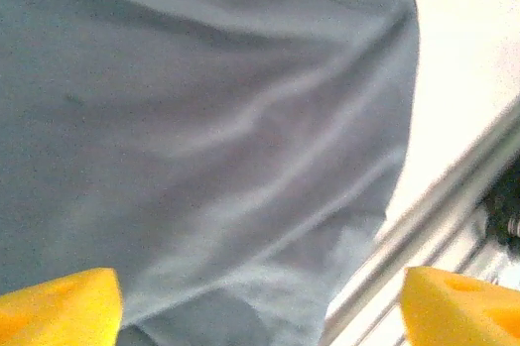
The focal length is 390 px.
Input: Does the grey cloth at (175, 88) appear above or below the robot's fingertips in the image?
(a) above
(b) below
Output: a
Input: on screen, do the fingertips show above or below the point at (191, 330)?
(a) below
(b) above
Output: b
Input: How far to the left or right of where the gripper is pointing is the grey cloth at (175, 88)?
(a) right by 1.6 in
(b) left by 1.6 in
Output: b
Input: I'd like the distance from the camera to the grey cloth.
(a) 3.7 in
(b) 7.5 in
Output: b
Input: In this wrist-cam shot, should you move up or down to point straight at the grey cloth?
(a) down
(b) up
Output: b
